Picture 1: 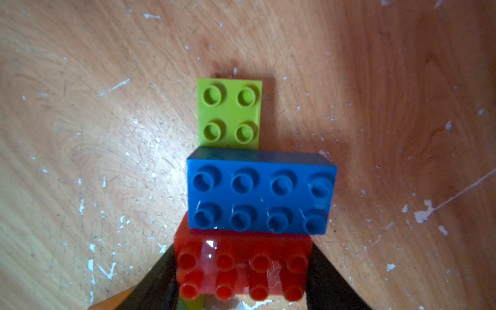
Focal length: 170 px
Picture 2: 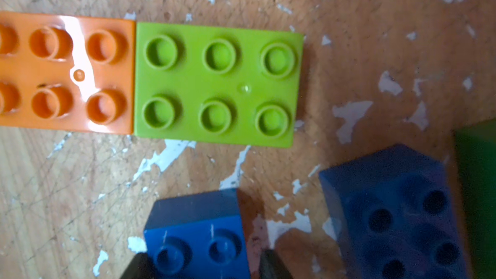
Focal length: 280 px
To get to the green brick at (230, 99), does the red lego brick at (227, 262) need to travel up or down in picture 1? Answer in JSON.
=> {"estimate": "up"}
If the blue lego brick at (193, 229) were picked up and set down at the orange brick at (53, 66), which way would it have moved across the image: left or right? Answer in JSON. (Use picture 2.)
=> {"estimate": "left"}
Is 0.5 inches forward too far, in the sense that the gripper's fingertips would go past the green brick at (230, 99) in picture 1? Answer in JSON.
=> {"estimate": false}
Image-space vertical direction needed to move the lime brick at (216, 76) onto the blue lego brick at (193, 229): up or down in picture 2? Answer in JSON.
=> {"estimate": "down"}
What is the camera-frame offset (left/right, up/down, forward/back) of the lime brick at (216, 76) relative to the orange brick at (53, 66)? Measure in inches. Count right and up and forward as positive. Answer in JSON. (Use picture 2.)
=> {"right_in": 1.9, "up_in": -0.1, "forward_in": 0.0}
